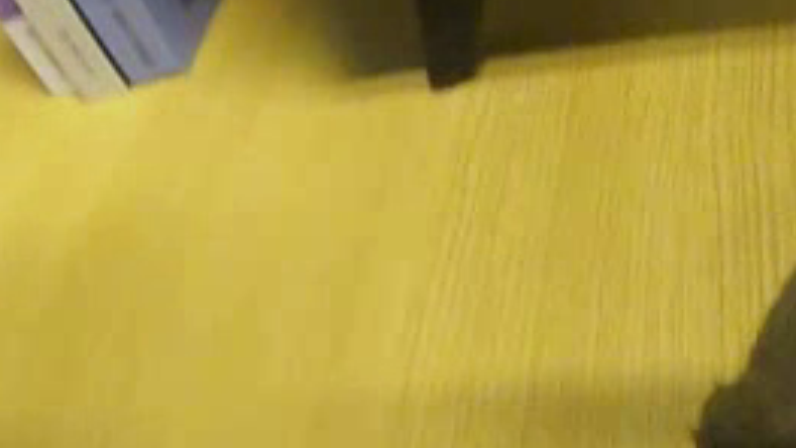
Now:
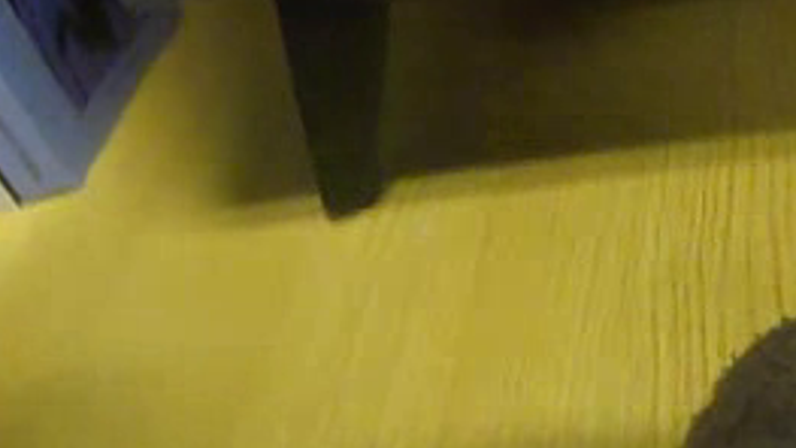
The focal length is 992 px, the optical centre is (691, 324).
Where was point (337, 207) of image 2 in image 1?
[440, 79]
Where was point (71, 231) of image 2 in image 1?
[186, 107]
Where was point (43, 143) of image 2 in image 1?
[157, 32]
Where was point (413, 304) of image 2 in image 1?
[513, 161]
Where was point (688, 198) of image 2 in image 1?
[740, 78]
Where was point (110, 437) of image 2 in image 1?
[248, 275]
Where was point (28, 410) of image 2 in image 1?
[164, 259]
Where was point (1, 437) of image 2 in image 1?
[140, 282]
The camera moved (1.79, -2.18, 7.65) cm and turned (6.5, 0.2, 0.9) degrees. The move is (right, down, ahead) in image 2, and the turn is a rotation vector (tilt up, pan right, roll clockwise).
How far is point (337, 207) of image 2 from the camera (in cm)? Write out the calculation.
Same point in image 1: (440, 79)
Lens distortion: too large to triangulate
Depth ~ 34.7 cm
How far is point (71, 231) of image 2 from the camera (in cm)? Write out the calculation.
Same point in image 1: (186, 107)
Lens distortion: too large to triangulate
Depth ~ 39.3 cm
